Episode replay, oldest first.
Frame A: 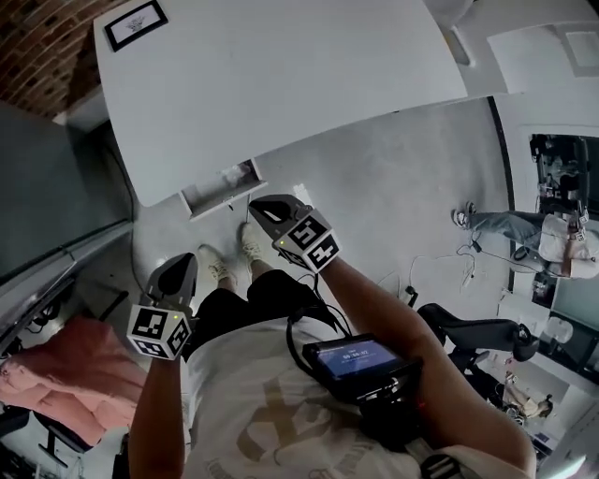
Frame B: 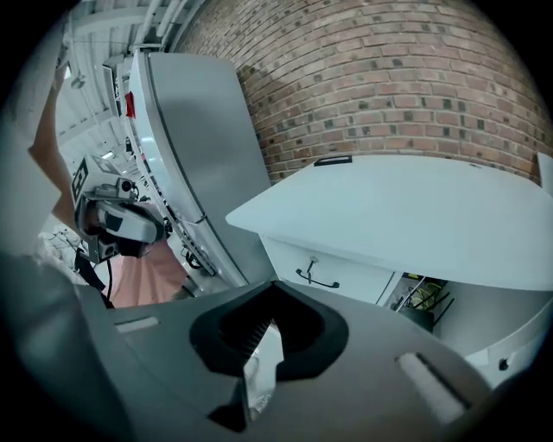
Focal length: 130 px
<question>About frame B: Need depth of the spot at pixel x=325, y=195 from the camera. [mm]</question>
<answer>261 millimeters.</answer>
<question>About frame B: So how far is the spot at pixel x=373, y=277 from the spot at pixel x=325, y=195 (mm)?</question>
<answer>182 millimeters.</answer>
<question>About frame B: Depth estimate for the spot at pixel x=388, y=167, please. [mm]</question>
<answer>311 millimeters.</answer>
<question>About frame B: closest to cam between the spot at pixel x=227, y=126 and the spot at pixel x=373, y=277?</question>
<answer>The spot at pixel x=373, y=277.</answer>
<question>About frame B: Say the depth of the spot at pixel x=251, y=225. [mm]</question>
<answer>234 millimeters.</answer>
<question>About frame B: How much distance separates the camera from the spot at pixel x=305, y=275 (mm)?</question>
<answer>315 millimeters.</answer>
